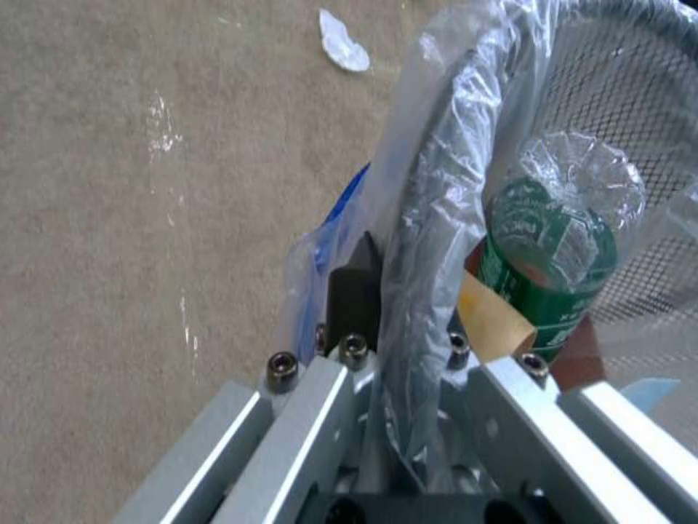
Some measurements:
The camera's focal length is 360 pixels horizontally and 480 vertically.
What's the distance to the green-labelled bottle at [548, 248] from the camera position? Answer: approx. 14.2 cm
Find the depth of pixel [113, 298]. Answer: approx. 38.8 cm
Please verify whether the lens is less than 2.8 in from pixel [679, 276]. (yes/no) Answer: no
